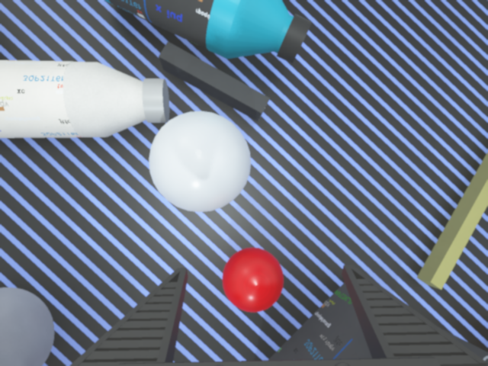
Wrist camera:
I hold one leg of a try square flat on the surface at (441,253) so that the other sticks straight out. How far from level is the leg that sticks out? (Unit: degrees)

1

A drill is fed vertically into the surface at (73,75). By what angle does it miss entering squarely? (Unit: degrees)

16

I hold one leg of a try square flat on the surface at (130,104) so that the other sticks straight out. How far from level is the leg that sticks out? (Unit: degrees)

54

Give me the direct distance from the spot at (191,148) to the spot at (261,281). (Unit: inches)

3.7

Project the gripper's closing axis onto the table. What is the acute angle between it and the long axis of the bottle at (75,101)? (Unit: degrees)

1

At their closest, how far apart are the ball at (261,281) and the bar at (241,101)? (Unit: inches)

3.9

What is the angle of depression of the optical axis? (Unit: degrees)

82

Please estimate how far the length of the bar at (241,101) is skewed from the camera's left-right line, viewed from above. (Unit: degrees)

28

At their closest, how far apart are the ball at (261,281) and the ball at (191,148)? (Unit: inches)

1.3

